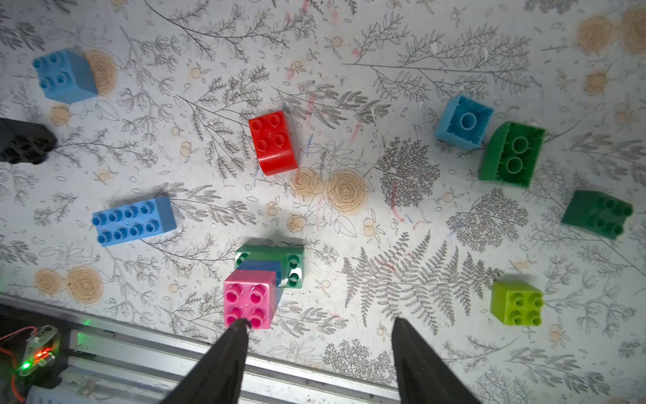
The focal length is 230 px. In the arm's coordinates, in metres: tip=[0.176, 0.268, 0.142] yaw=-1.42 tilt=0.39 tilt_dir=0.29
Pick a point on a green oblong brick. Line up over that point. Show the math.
Green oblong brick: pixel (295, 263)
Going straight down, the gripper lands at: (328, 244)
Offset right in the picture ≈ -0.029 m
Offset up in the picture ≈ -0.012 m
Picture right, in the arm's axes = (cos(yaw), sin(yaw)) = (cos(-1.42), sin(-1.42)) = (0.150, -0.989)
Picture up, in the arm's axes = (-sin(yaw), cos(yaw)) = (0.989, 0.150)
Move = offset right × picture right + offset up × picture up = -0.029 × (0.150, -0.989) + (-0.012) × (0.989, 0.150) = (-0.016, 0.027) m
Target = tip + move = (0.176, 0.268) + (-0.016, 0.027) = (0.160, 0.295) m
Length of the move = √((-0.016)² + 0.027²) = 0.031 m
Already lined up (within 0.02 m)? 0.031 ≥ 0.02, so no
